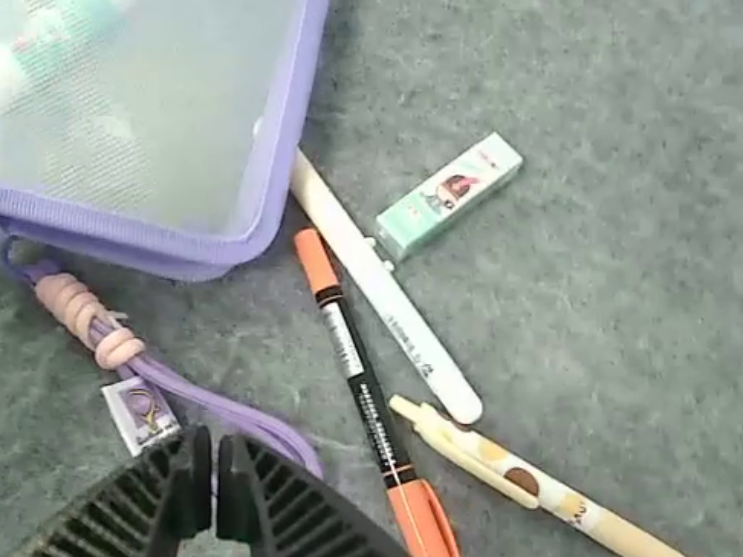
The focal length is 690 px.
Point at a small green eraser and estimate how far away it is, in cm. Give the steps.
Location: (479, 172)
Endpoints: (381, 244), (511, 148)
Size in the image = √((511 - 381)² + (244 - 148)²) = 162 px
Physical size ≈ 6.6 cm
Distance = focal length × physical size / size in the image = 690 × 6.6 / 162 = 28.1 cm
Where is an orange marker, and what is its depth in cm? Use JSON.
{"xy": [418, 511], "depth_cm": 23.1}
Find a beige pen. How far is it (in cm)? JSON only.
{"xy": [604, 527], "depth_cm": 23.0}
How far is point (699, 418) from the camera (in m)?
0.25
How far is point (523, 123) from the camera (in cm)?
28.9
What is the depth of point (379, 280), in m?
0.26
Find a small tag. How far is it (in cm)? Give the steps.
Location: (146, 421)
Endpoints: (116, 423), (164, 399)
Size in the image = √((164 - 116)² + (423 - 399)²) = 54 px
Physical size ≈ 1.9 cm
Distance = focal length × physical size / size in the image = 690 × 1.9 / 54 = 24.3 cm
